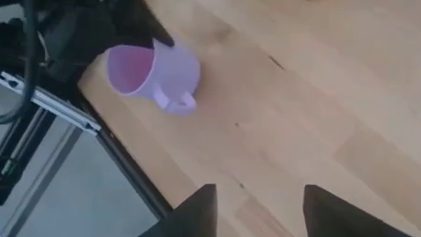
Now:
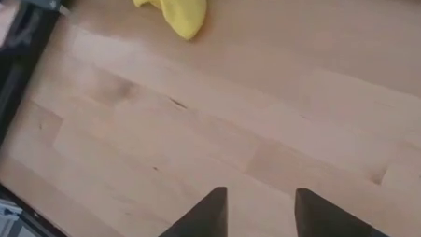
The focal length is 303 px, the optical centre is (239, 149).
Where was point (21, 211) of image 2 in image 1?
[99, 128]
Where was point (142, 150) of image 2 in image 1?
[227, 102]
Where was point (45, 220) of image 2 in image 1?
[119, 143]
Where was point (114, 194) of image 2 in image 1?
[190, 138]
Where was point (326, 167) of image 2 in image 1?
out of view
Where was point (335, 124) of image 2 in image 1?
out of view
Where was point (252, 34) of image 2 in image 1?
[383, 3]
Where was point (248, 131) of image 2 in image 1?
[348, 113]
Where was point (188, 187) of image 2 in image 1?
[266, 152]
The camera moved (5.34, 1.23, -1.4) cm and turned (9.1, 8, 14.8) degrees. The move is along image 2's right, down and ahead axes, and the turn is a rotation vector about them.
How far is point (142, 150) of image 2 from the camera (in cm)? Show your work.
Same point in image 1: (227, 102)
Lens distortion: small
Corrected for the turn = (227, 102) rotated by (-9.1, -8, -14.8) degrees = (179, 160)
Parallax in x = 179 − 142 = 37 px
Pixels from centre = 179 − 239 = -60 px
Depth = (focal length × move right − pixels from centre × move ahead) / parallax = (303 × 5.34 − (-60) × (-1.4)) / 37 = (1618.02 − 84) / 37 = 1534.02 / 37 = 41.5 cm
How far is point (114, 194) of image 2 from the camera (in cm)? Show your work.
Same point in image 1: (190, 138)
Lens distortion: small
Corrected for the turn = (190, 138) rotated by (-9.1, -8, -14.8) degrees = (150, 205)
Parallax in x = 150 − 114 = 36 px
Pixels from centre = 150 − 239 = -89 px
Depth = (focal length × move right − pixels from centre × move ahead) / parallax = (303 × 5.34 − (-89) × (-1.4)) / 36 = (1618.02 − 124.6) / 36 = 1493.42 / 36 = 41.5 cm
